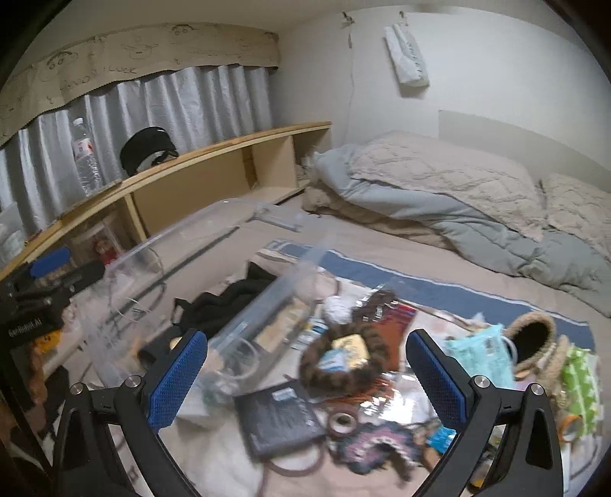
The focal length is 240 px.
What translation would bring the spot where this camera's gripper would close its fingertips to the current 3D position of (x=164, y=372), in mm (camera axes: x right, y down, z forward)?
(-55, 5, -59)

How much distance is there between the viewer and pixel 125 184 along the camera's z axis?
430mm

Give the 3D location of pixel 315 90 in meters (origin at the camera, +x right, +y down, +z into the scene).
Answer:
(0.042, -0.913, 1.007)

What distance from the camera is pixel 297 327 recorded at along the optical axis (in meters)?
0.409

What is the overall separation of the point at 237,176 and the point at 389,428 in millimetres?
1102

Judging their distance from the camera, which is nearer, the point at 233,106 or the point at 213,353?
the point at 213,353

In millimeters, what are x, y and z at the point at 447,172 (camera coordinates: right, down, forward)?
(432, -280, 596)

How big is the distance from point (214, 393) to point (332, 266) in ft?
1.299

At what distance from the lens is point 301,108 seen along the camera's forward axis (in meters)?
1.109

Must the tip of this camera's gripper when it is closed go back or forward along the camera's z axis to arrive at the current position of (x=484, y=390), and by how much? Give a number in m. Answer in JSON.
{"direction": "back", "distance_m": 0.074}

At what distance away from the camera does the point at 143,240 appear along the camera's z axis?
1.703 feet

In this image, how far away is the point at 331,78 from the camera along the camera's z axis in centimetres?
92.2

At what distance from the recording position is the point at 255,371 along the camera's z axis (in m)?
0.322

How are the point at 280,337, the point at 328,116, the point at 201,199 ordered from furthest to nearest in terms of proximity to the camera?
the point at 328,116, the point at 201,199, the point at 280,337

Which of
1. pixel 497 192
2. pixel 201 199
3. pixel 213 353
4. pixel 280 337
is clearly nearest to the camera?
pixel 213 353

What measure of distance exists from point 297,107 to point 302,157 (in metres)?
0.304

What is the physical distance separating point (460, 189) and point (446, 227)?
12.3cm

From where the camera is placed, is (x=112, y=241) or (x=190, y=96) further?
(x=190, y=96)

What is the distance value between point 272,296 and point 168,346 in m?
0.220

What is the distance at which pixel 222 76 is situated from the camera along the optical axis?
0.781 m

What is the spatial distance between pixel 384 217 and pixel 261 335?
55.2 centimetres

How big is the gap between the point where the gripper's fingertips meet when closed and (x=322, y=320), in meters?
0.329

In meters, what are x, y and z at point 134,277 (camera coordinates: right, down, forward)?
(-0.504, 0.042, 0.549)

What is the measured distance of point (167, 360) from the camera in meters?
0.076

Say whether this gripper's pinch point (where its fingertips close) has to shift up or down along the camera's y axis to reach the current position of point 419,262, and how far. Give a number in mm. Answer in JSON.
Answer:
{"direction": "up", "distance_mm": 39}

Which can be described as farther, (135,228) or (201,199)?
(201,199)

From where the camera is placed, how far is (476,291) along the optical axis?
0.450 meters
